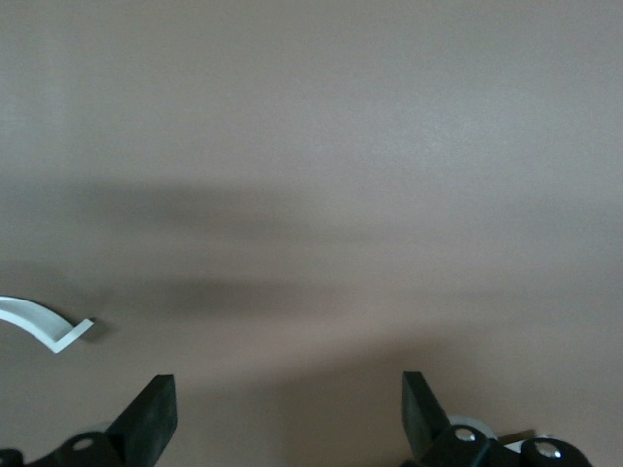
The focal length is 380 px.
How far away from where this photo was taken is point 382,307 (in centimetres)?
34.9

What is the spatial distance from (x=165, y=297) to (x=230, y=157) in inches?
5.33

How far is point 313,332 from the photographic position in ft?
1.147

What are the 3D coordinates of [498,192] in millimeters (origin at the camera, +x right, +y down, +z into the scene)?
(166, -36, 337)

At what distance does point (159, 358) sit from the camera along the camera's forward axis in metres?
0.345

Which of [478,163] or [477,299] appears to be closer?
[478,163]

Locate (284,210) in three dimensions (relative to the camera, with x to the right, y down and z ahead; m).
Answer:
(-0.023, -0.020, 0.329)

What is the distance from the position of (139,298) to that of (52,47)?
20.9 cm

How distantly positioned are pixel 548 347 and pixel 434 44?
0.989 feet

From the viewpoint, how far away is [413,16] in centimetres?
30.7

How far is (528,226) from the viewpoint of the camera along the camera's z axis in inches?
13.54

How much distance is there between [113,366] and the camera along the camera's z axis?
0.344 metres

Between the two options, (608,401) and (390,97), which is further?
(608,401)

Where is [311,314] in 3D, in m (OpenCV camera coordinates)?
(0.000, 0.074, 0.347)

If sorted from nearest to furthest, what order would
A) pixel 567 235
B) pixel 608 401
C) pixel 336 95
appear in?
pixel 336 95 < pixel 567 235 < pixel 608 401

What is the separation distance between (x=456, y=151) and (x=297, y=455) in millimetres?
324

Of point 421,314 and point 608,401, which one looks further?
point 608,401

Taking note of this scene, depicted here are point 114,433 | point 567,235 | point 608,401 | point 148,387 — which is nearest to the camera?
point 114,433

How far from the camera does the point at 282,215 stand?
32.9 centimetres

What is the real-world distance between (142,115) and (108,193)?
7.0 cm

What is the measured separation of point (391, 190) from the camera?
331 mm

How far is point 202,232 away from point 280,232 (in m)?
0.066

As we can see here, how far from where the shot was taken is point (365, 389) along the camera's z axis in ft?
1.190
